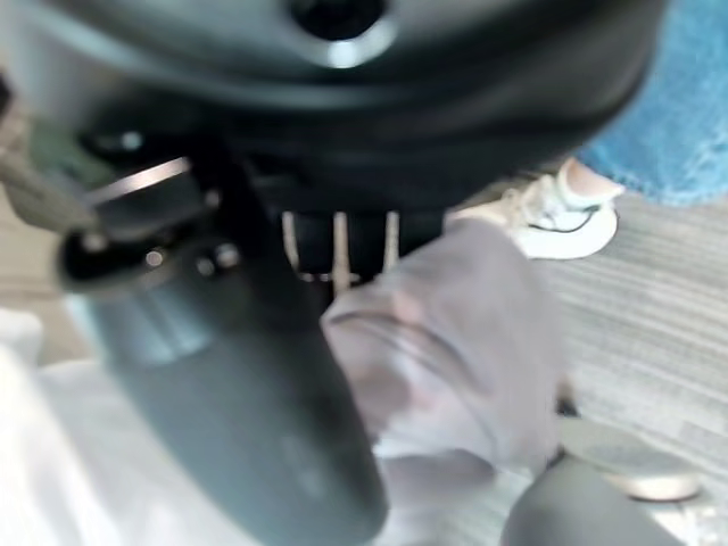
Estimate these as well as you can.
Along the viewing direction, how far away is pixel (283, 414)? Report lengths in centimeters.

6.6

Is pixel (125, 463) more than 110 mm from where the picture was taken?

yes

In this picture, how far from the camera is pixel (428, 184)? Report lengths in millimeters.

69

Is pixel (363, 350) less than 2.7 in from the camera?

no

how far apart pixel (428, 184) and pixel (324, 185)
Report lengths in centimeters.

2.1

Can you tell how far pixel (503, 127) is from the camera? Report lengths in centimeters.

5.6

